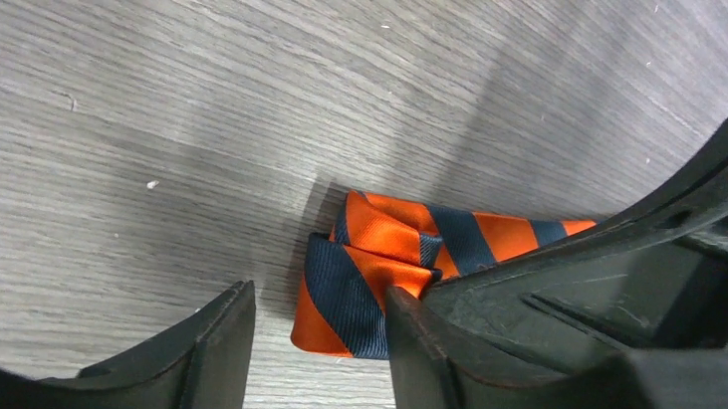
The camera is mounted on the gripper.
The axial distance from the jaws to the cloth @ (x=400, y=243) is 1.5 centimetres.
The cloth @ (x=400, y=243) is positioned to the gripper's right.
